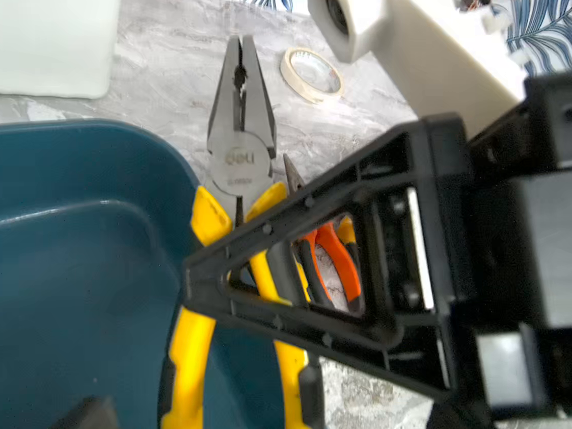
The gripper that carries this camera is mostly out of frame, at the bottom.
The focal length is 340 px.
fingertips to the storage box at pixel <1, 281>: 186 millimetres
